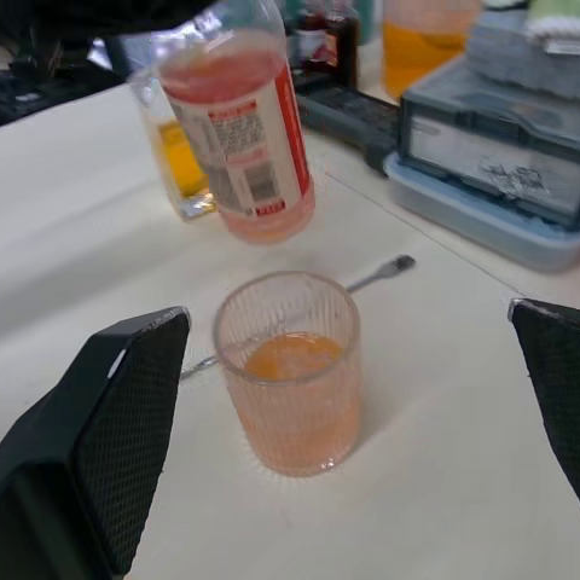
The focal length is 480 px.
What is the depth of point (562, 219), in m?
0.330
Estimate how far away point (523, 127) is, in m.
0.315
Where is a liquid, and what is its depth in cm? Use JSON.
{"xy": [301, 425], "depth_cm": 22.1}
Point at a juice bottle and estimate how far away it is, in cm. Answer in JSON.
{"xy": [226, 81], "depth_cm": 23.0}
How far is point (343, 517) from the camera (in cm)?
24.7
